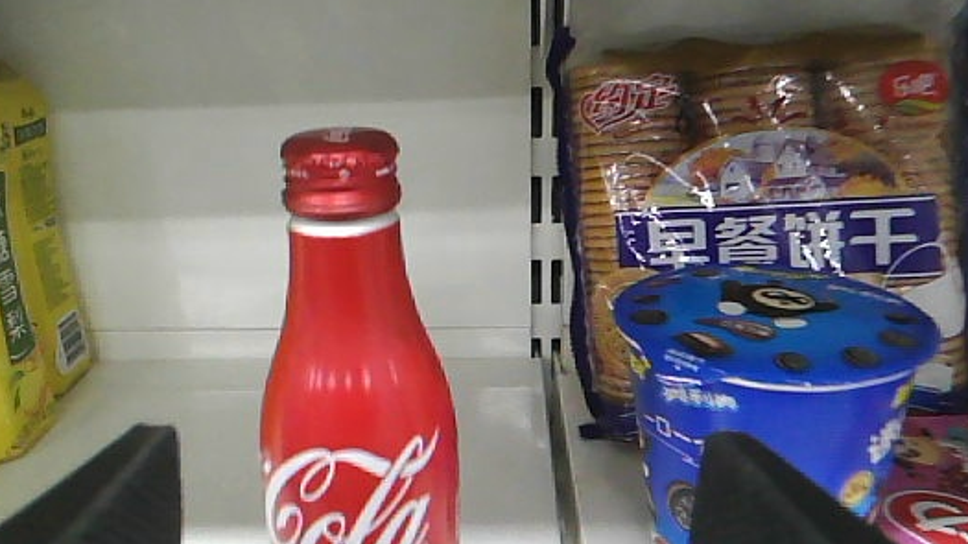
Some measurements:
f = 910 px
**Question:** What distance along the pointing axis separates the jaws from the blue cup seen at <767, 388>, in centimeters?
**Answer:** Around 12.7cm to go.

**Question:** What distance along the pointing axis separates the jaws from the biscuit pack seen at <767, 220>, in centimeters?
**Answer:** Around 28.1cm to go.

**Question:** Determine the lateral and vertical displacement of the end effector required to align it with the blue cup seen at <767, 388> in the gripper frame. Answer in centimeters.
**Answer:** Go 9.2cm to the right and 5.4cm down.

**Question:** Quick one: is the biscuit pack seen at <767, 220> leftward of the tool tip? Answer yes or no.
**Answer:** no

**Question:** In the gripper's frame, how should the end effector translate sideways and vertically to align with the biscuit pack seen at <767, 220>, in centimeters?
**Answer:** Shift 14.5cm to the right and 5.5cm down.

